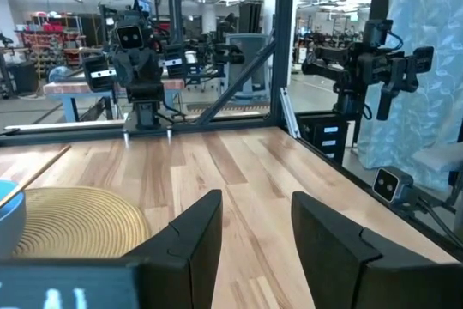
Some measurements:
To aim straight at the round woven yellow placemat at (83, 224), how far up or down in the end effector's frame should the gripper travel in cm? Just the number. Count up as positive.
Answer:
-16
quick check: the round woven yellow placemat left or right of the tool tip
Answer:
left
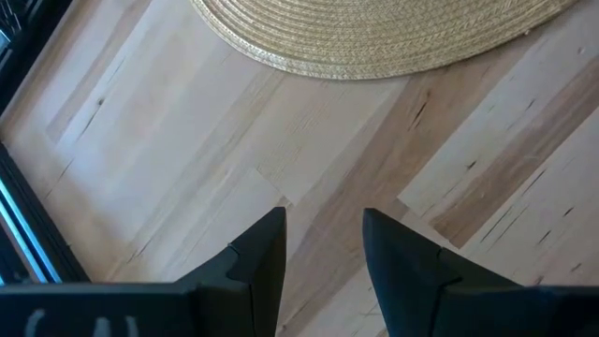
To aim straight at the round woven yellow placemat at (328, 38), how far up or down in the end effector's frame should the gripper travel in cm? Just the number. Use signs: + is up.
Answer:
7
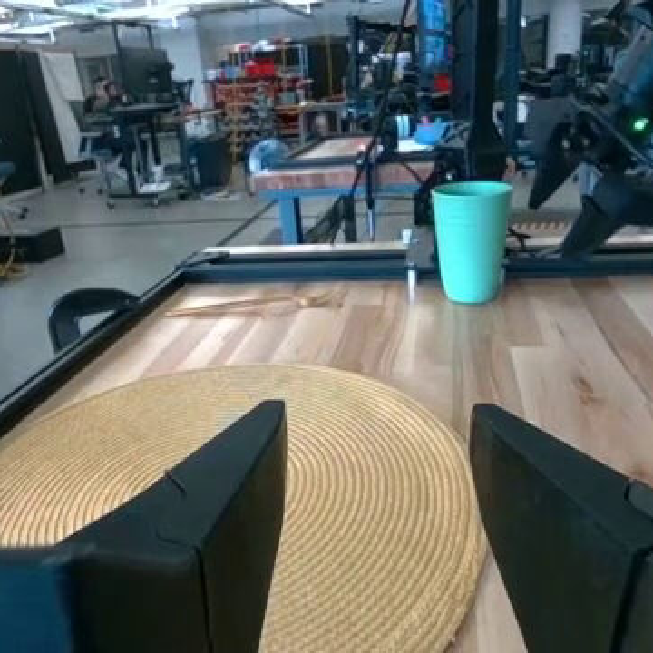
To aim straight at the woven placemat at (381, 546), how far up or down in the end effector's frame should the gripper travel in cm? Just the number. Positive means up.
Answer:
-17
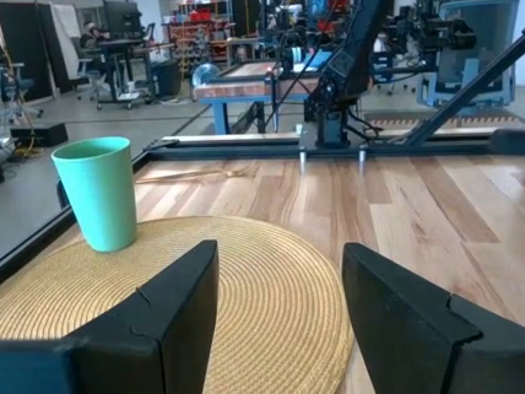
To aim straight at the round woven placemat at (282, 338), how far up or down in the end effector's frame should the gripper travel in cm? Just the number. Positive means up.
Answer:
-17
